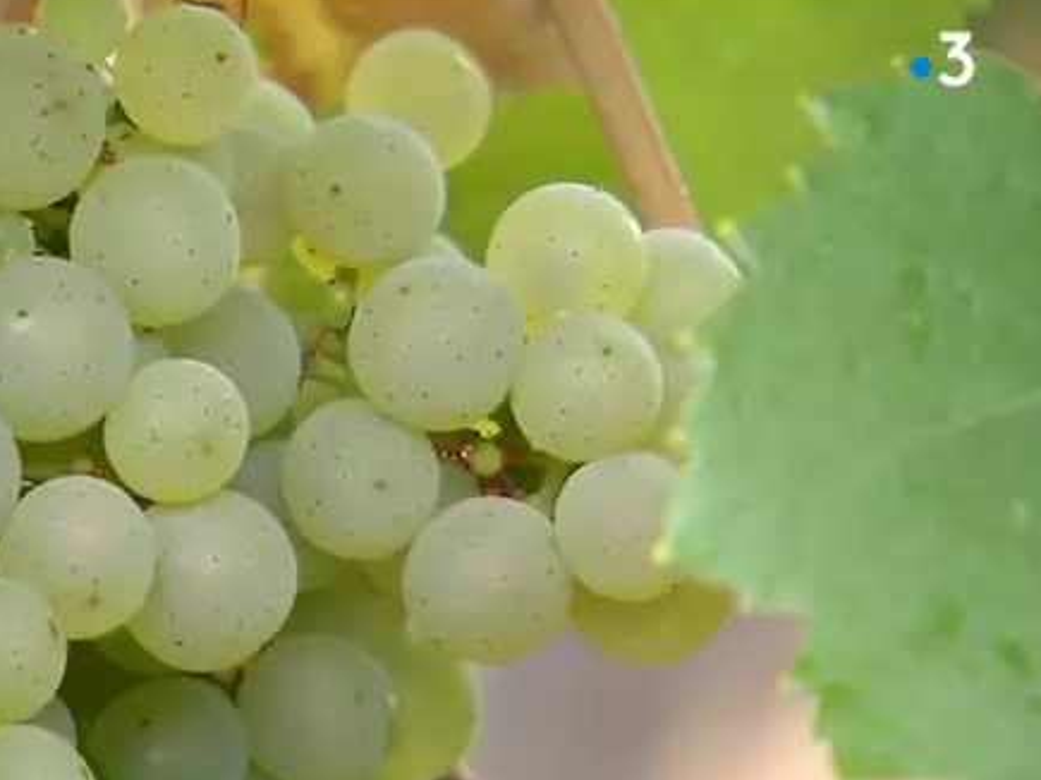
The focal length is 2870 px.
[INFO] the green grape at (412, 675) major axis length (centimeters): 1.8
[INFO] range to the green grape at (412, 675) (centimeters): 23.7
